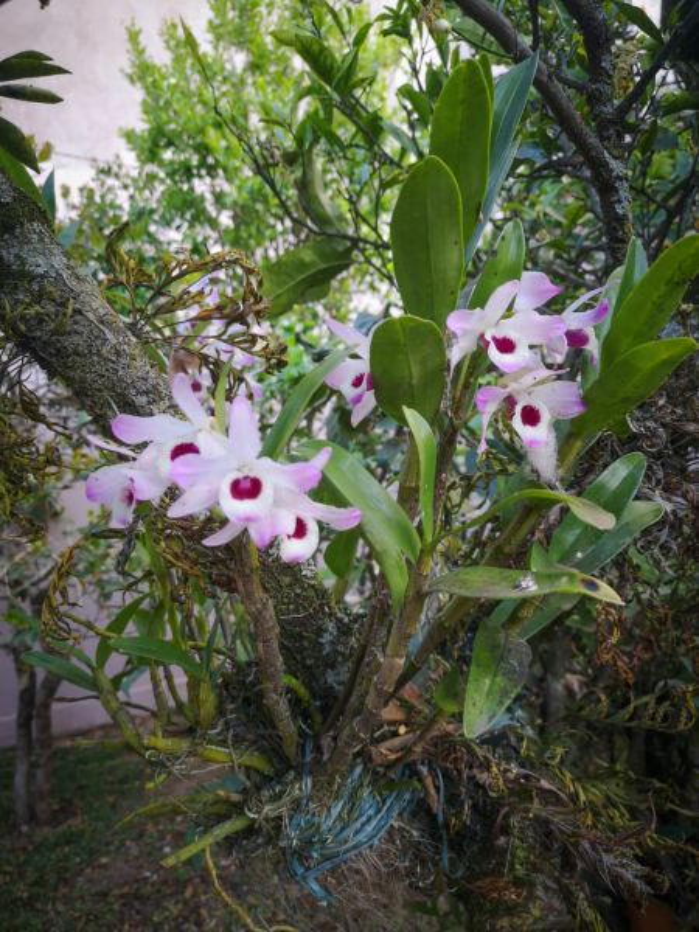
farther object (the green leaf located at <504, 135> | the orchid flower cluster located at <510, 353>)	green leaf
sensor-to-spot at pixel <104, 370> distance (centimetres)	43.6
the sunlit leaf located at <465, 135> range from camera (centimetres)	40.5
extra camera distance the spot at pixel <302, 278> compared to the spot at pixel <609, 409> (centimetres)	23.8
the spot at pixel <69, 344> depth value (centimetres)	43.2
